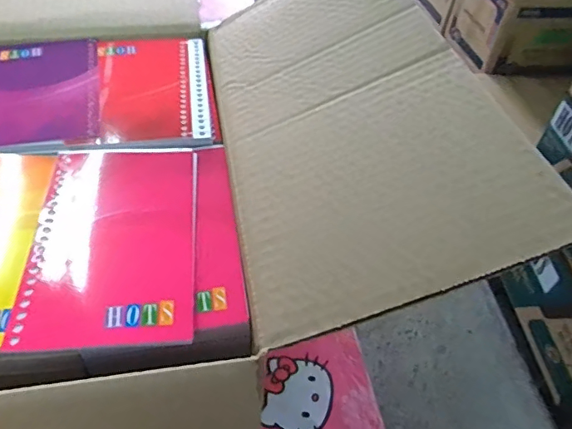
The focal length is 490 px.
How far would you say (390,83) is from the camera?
284 mm

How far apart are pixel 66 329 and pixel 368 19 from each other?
0.258 m

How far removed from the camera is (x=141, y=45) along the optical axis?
0.387m

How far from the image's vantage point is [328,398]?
1.635 feet

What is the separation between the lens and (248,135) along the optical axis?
303mm

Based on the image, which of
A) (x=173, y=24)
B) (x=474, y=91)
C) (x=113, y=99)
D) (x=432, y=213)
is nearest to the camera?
(x=432, y=213)

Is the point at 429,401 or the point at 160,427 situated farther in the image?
the point at 429,401

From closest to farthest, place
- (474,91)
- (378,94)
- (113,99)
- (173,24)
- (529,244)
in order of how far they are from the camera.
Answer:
(529,244), (474,91), (378,94), (113,99), (173,24)

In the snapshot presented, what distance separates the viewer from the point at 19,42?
0.377m

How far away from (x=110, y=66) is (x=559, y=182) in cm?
30.8

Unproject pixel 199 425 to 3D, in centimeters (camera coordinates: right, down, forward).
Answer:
(-3.8, 9.3, 21.4)

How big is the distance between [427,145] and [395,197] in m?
0.034

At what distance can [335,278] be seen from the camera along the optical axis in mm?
217

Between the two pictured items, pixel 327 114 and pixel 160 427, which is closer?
pixel 160 427

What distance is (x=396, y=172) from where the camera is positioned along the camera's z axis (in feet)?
0.791

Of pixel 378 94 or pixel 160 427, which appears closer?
pixel 160 427

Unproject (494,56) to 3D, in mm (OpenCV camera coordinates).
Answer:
(704, -537, 1693)

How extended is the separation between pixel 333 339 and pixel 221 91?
1.033 feet

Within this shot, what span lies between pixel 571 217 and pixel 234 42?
0.890 ft

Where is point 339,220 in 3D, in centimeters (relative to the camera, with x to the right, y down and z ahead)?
(2.6, 0.3, 23.6)

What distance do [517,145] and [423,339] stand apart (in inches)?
55.12

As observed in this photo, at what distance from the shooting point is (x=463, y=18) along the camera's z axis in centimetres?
177.3

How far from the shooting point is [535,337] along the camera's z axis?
4.304 feet
